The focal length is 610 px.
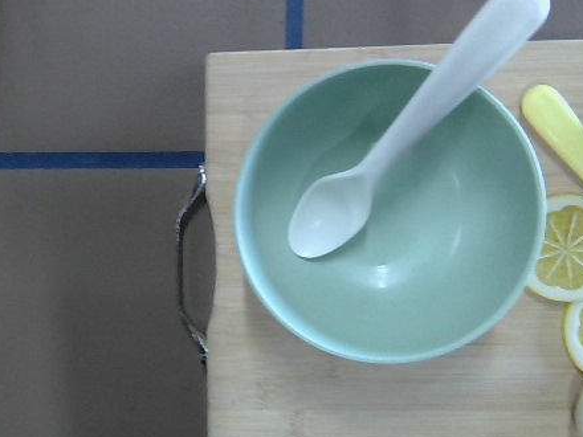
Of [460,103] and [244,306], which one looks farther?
[244,306]

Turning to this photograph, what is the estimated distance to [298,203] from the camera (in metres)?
0.320

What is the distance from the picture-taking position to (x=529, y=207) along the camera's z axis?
28.0 cm

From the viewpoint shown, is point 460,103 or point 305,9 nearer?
point 460,103

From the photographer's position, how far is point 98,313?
361mm

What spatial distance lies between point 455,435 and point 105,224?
23.6cm

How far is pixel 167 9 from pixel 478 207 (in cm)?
20.8

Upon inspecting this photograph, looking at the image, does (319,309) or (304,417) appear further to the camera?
(304,417)

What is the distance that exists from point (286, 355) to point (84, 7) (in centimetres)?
23.7

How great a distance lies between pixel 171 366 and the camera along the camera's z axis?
0.362 meters

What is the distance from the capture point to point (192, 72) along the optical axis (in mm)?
359

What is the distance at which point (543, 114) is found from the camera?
34.6cm

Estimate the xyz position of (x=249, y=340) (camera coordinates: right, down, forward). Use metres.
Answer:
(-0.024, 0.070, 0.348)

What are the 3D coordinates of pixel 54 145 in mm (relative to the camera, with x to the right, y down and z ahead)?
(-142, -44, 359)

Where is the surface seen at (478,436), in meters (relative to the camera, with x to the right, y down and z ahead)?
(0.105, 0.123, 0.352)

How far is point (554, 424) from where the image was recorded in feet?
1.159

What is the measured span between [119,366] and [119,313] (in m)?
0.032

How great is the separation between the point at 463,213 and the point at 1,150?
26.6cm

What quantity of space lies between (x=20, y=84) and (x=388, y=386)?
280 mm

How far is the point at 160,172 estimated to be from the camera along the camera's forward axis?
0.360 m

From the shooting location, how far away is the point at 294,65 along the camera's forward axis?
0.344m
